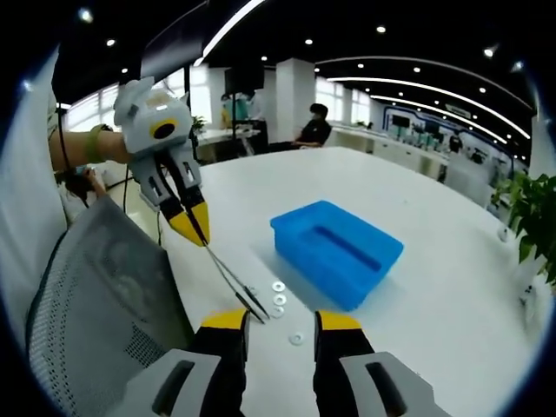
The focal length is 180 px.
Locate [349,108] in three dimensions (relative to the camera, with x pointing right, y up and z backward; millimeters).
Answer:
(2189, 3634, -4689)

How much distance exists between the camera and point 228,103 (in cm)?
169.6

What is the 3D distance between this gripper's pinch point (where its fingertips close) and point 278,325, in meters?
0.078

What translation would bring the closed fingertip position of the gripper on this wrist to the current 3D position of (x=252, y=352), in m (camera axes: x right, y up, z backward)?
(-0.033, -0.072, -0.029)

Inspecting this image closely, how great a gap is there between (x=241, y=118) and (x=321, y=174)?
1.447 meters

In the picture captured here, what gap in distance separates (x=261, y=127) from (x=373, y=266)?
250.0 cm

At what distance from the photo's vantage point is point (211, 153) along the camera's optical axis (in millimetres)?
2580

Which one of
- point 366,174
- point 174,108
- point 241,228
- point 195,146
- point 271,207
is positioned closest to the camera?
point 174,108

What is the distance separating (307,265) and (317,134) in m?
2.059

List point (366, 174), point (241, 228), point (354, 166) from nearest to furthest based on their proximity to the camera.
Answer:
point (241, 228) → point (366, 174) → point (354, 166)

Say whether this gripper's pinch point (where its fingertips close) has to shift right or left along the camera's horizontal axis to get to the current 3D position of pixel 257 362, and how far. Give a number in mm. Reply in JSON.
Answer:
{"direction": "left", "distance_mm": 27}

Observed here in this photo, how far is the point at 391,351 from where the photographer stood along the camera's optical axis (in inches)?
5.55

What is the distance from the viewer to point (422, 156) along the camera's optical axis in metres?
1.829

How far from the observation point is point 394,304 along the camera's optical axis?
0.639 feet

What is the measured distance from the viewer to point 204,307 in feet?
0.639

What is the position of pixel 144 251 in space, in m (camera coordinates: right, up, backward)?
(-0.214, -0.045, -0.230)

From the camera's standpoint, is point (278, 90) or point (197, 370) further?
point (278, 90)

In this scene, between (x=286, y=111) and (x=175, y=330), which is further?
(x=286, y=111)

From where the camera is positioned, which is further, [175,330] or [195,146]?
[195,146]

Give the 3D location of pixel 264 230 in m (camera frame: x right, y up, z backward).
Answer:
(-0.029, -0.014, -0.332)

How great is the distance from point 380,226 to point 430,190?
49.2cm

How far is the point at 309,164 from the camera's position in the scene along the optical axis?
2.332 ft

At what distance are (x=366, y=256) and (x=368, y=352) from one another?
0.767 ft

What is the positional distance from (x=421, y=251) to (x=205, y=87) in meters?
4.384

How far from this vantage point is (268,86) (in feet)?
11.345

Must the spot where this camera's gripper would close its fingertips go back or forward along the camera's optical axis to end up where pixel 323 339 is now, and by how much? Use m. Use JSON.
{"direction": "back", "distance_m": 0.058}

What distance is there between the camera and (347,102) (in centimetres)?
455.5
